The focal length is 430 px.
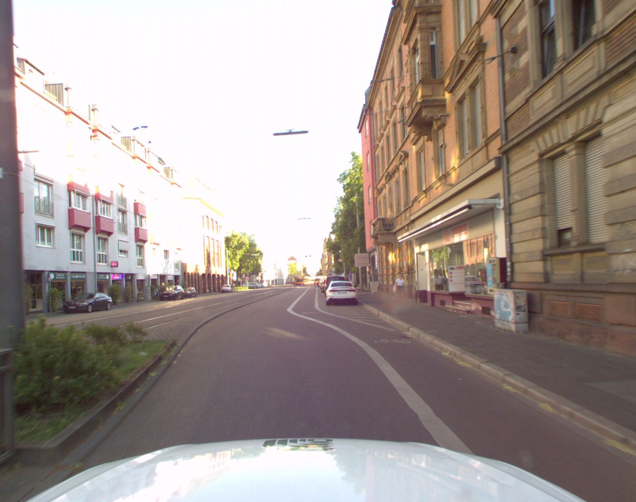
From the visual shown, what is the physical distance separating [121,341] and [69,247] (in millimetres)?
29334

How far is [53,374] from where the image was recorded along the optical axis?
15.1ft

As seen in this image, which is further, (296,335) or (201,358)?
(296,335)

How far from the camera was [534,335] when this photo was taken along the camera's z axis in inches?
382

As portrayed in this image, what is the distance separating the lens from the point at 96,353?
210 inches

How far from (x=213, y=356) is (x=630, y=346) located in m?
7.48

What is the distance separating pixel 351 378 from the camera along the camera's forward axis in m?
6.62

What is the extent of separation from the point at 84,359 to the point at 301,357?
14.5 ft

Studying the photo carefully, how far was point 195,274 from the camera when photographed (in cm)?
6812

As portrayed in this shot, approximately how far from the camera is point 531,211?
35.1 feet

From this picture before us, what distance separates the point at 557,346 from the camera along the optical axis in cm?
828

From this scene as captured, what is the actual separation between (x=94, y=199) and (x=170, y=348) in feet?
109

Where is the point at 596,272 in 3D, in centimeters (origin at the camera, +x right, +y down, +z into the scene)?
(537, 44, 861)

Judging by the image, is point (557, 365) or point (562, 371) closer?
point (562, 371)

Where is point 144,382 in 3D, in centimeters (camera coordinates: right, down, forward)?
(-263, 197, 616)

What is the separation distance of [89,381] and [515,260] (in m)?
10.4

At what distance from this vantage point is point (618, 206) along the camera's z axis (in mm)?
7814

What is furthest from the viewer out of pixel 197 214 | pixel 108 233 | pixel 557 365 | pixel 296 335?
pixel 197 214

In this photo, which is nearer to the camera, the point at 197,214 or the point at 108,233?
the point at 108,233

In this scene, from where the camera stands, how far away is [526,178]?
36.1ft

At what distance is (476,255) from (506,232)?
5445mm

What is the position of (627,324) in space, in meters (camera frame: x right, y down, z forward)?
(5.19, 1.23, 7.45)

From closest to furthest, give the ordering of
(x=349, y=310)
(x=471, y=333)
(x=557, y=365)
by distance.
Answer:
1. (x=557, y=365)
2. (x=471, y=333)
3. (x=349, y=310)
